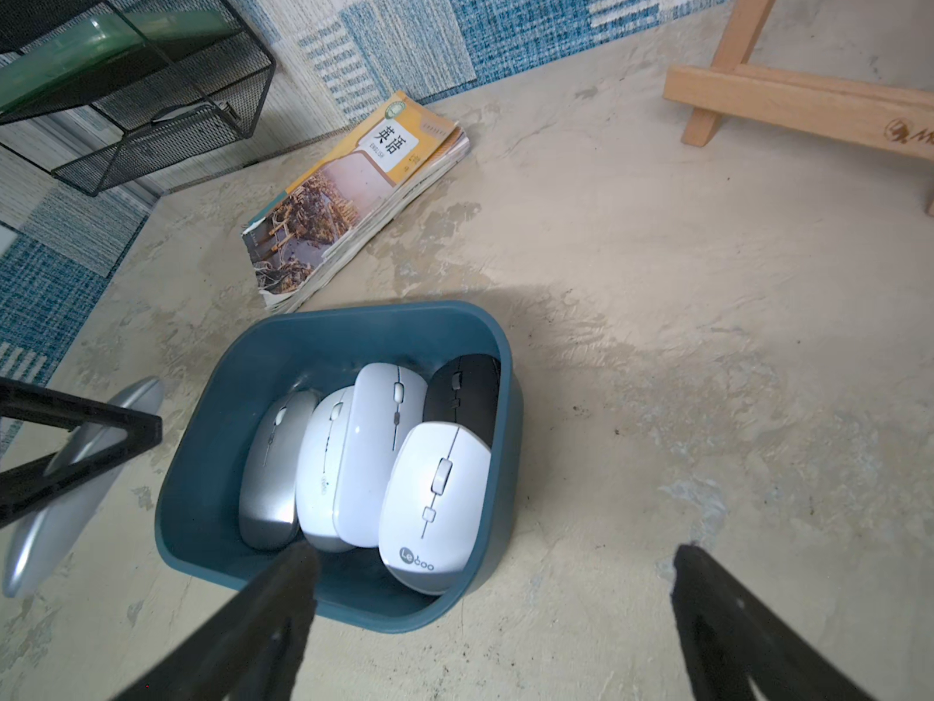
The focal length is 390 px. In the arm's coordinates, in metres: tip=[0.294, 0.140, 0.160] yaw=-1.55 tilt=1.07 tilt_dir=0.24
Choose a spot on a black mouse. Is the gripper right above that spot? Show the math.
Black mouse: at (463, 390)
Going straight down, the gripper lands at: (593, 597)
Offset right in the image ~ -0.068 m
Offset up in the image ~ 0.108 m
Image right, in the arm's axes = (cos(yaw), sin(yaw)) = (cos(-1.55), sin(-1.55)) = (0.021, -1.000)
Image up, in the arm's axes = (-sin(yaw), cos(yaw)) = (1.000, 0.021)
Move = offset right * image right + offset up * image up = -0.068 * (0.021, -1.000) + 0.108 * (1.000, 0.021) = (0.107, 0.070) m
Target = tip + move = (0.294, 0.140) + (0.107, 0.070) = (0.401, 0.210) m
Distance to move = sqrt(0.107**2 + 0.070**2) = 0.128 m
Lined up (within 0.02 m)? 0.128 >= 0.02, so no
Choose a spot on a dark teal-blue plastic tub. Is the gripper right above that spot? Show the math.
Dark teal-blue plastic tub: at (299, 351)
Going straight down, the gripper lands at: (593, 597)
Offset right in the image ~ -0.221 m
Offset up in the image ~ 0.165 m
Image right, in the arm's axes = (cos(yaw), sin(yaw)) = (cos(-1.55), sin(-1.55)) = (0.021, -1.000)
Image up, in the arm's axes = (-sin(yaw), cos(yaw)) = (1.000, 0.021)
Move = offset right * image right + offset up * image up = -0.221 * (0.021, -1.000) + 0.165 * (1.000, 0.021) = (0.160, 0.224) m
Target = tip + move = (0.294, 0.140) + (0.160, 0.224) = (0.454, 0.364) m
Distance to move = sqrt(0.160**2 + 0.224**2) = 0.275 m
Lined up (within 0.02 m)? 0.275 >= 0.02, so no
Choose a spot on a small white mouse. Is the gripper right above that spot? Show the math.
Small white mouse: at (439, 475)
Going straight down, the gripper lands at: (593, 597)
Offset right in the image ~ -0.063 m
Offset up in the image ~ 0.048 m
Image right, in the arm's axes = (cos(yaw), sin(yaw)) = (cos(-1.55), sin(-1.55)) = (0.021, -1.000)
Image up, in the arm's axes = (-sin(yaw), cos(yaw)) = (1.000, 0.021)
Move = offset right * image right + offset up * image up = -0.063 * (0.021, -1.000) + 0.048 * (1.000, 0.021) = (0.047, 0.064) m
Target = tip + move = (0.294, 0.140) + (0.047, 0.064) = (0.341, 0.204) m
Distance to move = sqrt(0.047**2 + 0.064**2) = 0.079 m
Lined up (within 0.02 m)? 0.079 >= 0.02, so no
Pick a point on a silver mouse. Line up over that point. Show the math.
Silver mouse: at (268, 514)
Going straight down, the gripper lands at: (593, 597)
Offset right in the image ~ -0.224 m
Offset up in the image ~ 0.046 m
Image right, in the arm's axes = (cos(yaw), sin(yaw)) = (cos(-1.55), sin(-1.55)) = (0.021, -1.000)
Image up, in the arm's axes = (-sin(yaw), cos(yaw)) = (1.000, 0.021)
Move = offset right * image right + offset up * image up = -0.224 * (0.021, -1.000) + 0.046 * (1.000, 0.021) = (0.041, 0.225) m
Target = tip + move = (0.294, 0.140) + (0.041, 0.225) = (0.335, 0.365) m
Distance to move = sqrt(0.041**2 + 0.225**2) = 0.229 m
Lined up before moving (within 0.02 m)? 0.229 >= 0.02, so no
